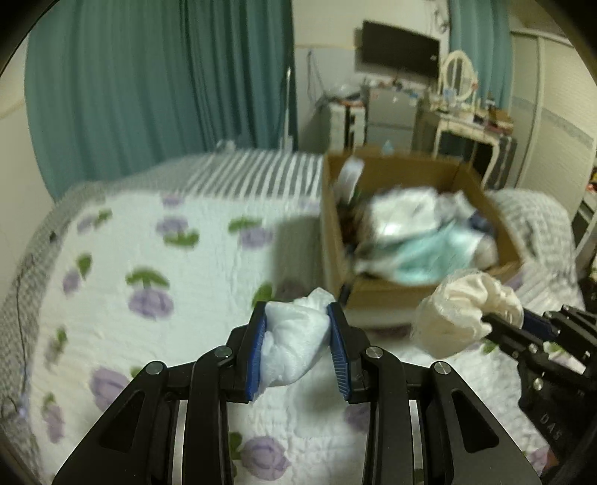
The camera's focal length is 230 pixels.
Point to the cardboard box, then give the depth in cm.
392,299, 17 cm
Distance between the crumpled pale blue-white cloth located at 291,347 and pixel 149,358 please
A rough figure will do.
15 cm
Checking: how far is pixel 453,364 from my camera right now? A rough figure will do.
19 cm
